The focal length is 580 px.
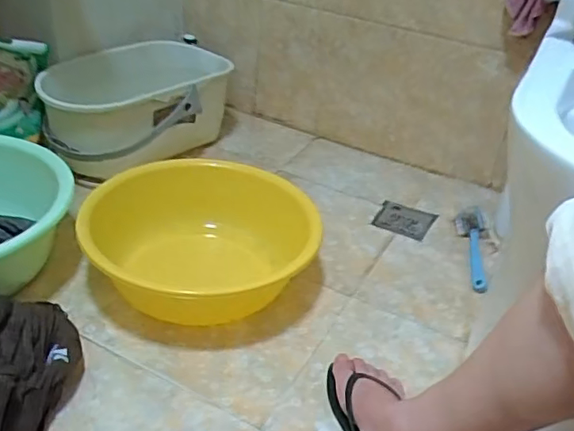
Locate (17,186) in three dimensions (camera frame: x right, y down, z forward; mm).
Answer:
(-423, -45, 911)

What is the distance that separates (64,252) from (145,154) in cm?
24.3

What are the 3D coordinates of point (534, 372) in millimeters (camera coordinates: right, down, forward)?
(197, 125, 461)

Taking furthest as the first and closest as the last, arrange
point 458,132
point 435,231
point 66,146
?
point 458,132 > point 435,231 > point 66,146

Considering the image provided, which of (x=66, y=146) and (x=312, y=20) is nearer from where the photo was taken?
(x=66, y=146)

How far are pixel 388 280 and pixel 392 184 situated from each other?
0.281m

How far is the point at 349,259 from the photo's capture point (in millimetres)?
979

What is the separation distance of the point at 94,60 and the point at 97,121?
4.27 inches

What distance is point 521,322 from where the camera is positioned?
474mm

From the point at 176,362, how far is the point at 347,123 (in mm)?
681

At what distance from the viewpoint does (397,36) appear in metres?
1.087

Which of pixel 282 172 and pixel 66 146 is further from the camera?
pixel 282 172

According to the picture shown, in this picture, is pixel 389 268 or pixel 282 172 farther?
pixel 282 172

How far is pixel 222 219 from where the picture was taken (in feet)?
3.093

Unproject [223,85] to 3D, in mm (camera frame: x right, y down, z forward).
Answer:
(-135, -276, 1229)

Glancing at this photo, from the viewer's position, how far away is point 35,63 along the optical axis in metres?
0.961

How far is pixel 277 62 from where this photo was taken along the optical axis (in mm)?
1191

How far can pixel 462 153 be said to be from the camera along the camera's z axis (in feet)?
3.965

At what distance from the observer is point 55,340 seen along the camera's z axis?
0.710 meters

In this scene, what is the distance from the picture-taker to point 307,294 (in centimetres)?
88.7

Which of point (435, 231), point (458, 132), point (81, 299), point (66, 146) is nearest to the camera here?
point (81, 299)

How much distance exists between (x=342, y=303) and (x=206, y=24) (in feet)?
2.090

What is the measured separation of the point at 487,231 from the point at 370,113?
345 millimetres
